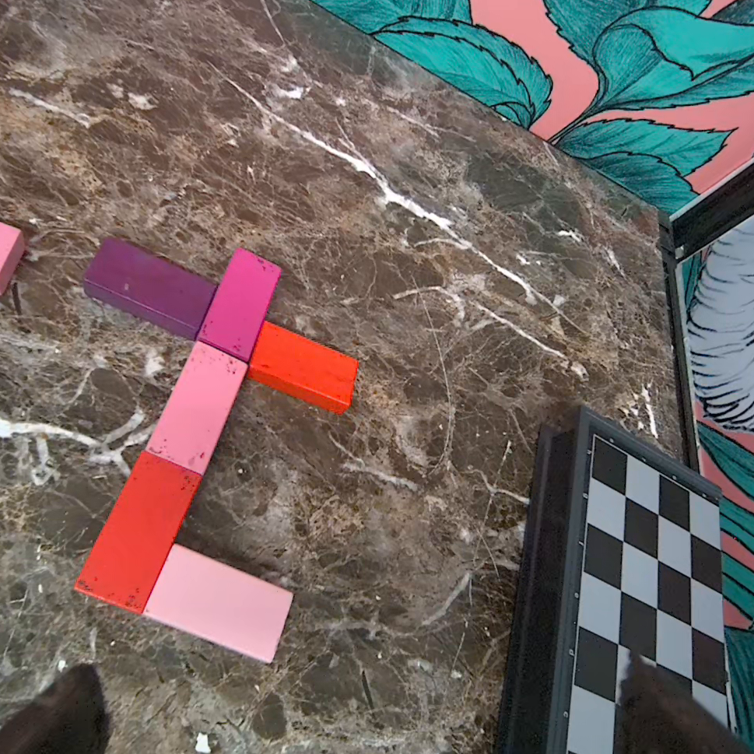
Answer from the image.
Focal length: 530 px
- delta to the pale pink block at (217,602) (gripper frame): 2.6 inches left, then 3.8 inches down, then 4.3 inches forward
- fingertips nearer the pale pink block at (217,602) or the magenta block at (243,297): the pale pink block
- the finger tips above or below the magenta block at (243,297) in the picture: below
